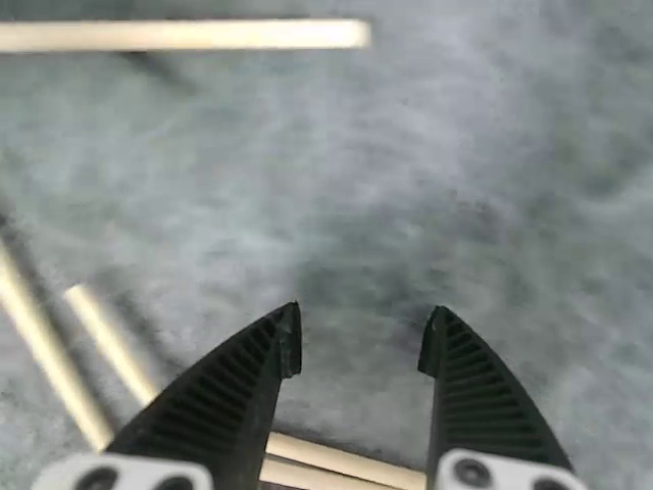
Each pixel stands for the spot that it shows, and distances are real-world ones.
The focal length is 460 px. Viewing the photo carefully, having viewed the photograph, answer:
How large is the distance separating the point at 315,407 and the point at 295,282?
41 mm

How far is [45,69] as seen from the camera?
0.126 metres

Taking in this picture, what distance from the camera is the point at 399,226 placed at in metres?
0.138

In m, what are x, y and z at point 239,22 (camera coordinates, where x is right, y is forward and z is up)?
(-0.022, 0.125, 0.058)

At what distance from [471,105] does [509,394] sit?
78 millimetres

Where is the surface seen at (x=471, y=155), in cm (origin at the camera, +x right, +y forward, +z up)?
(4.3, 13.3, 2.4)

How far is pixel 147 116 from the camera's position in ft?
0.424

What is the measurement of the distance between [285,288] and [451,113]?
0.230 ft

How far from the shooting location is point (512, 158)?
13.4cm

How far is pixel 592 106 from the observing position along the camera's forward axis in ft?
0.430

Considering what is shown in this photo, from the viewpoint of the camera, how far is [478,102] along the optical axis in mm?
130

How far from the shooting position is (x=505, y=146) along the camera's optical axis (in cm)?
13.3

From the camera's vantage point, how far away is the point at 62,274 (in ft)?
0.451

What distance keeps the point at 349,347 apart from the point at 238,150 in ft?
0.224

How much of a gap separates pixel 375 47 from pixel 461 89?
27 mm

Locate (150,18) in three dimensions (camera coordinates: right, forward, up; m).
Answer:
(-0.046, 0.124, 0.059)

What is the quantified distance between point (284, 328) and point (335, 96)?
65mm

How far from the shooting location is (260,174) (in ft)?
0.439
